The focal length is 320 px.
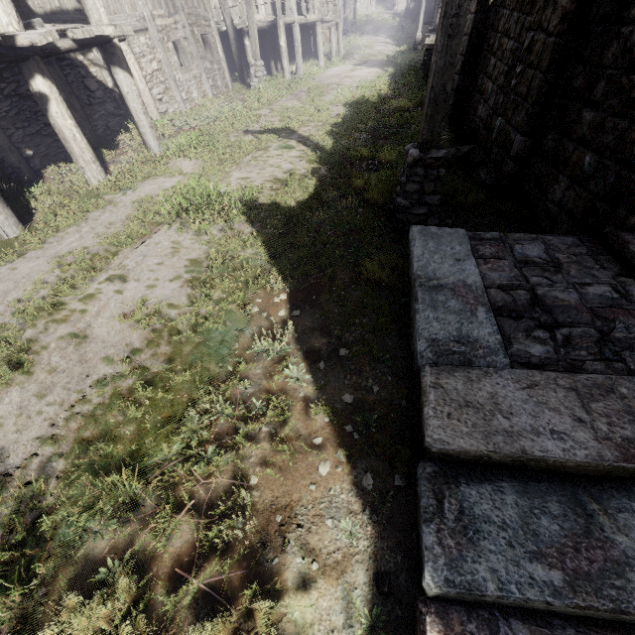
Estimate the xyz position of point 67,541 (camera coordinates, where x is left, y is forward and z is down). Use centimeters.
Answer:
(188, 239, 168)

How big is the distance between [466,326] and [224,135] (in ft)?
30.7

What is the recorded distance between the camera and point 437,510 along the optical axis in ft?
6.77

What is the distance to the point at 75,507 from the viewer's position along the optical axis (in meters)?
2.46

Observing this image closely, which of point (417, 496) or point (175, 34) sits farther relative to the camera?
point (175, 34)

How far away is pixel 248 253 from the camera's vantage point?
195 inches

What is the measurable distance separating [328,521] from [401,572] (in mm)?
607

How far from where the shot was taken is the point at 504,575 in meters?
1.80

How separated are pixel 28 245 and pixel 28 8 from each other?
7124mm

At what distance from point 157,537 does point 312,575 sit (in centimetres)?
125

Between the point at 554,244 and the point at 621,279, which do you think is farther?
the point at 554,244

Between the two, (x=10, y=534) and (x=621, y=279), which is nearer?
(x=10, y=534)

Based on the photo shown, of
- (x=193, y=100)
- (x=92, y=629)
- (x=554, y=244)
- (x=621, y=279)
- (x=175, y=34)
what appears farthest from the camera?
(x=193, y=100)

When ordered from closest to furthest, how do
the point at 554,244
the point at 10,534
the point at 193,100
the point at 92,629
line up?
1. the point at 92,629
2. the point at 10,534
3. the point at 554,244
4. the point at 193,100

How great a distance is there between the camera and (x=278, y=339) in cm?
379

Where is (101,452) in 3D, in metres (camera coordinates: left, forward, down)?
(1.89, 2.77, 1.18)

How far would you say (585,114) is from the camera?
4.35 metres

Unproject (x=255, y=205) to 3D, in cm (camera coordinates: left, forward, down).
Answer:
(114, 581, -204)

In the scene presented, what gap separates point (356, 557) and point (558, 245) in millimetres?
4218

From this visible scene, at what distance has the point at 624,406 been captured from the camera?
231 cm

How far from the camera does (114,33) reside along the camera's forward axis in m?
6.63

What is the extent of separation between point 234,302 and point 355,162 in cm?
577

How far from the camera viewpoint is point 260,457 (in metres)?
2.91
